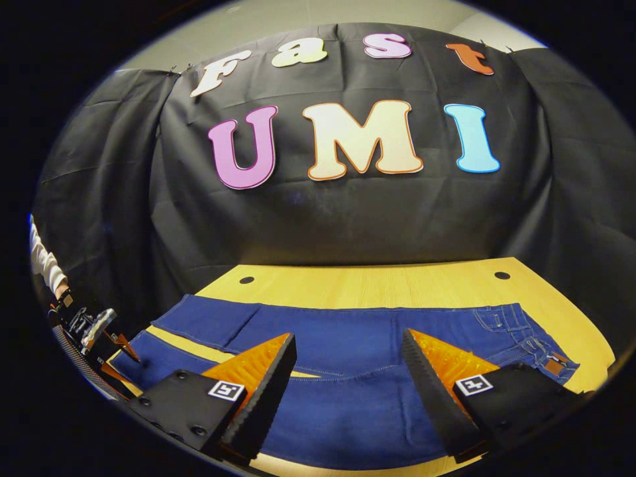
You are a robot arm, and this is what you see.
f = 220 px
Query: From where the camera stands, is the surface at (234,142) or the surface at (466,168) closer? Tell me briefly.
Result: Looks like the surface at (466,168).
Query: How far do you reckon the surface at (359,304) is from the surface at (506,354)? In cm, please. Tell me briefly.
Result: Around 34.7 cm.
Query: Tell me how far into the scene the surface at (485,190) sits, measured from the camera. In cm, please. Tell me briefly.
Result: 49.3 cm or so.
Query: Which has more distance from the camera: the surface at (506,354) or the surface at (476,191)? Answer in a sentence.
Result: The surface at (476,191) is the more distant one.
